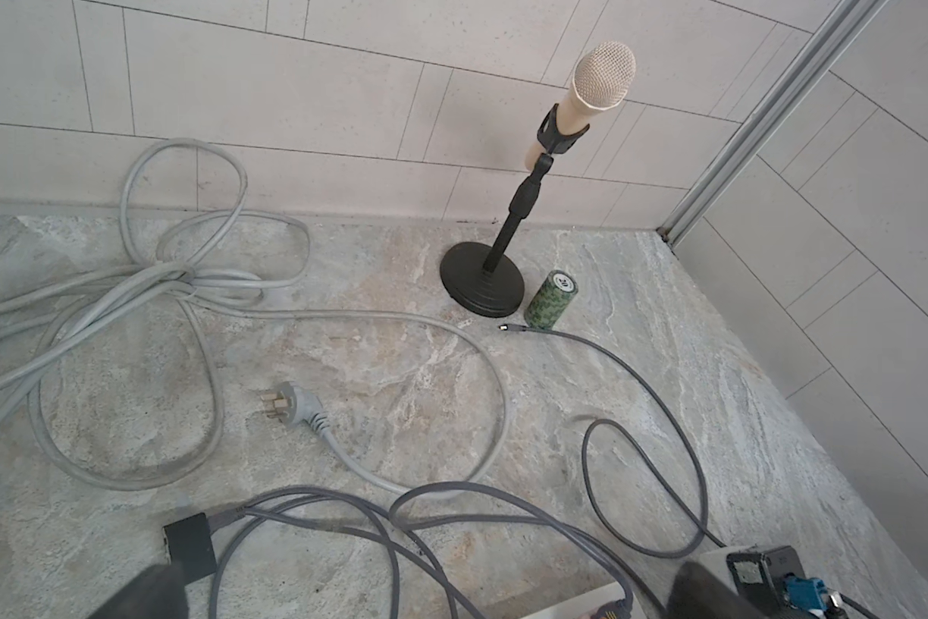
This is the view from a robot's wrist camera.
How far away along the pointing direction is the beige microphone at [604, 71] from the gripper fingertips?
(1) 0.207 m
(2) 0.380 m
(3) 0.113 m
(2)
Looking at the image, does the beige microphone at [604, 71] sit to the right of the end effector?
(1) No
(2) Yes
(2)
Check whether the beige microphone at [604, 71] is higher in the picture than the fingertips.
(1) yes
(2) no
(1)
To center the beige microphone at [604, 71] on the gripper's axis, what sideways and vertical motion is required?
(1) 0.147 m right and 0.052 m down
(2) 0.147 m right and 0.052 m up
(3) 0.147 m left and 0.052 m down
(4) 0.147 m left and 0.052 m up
(2)
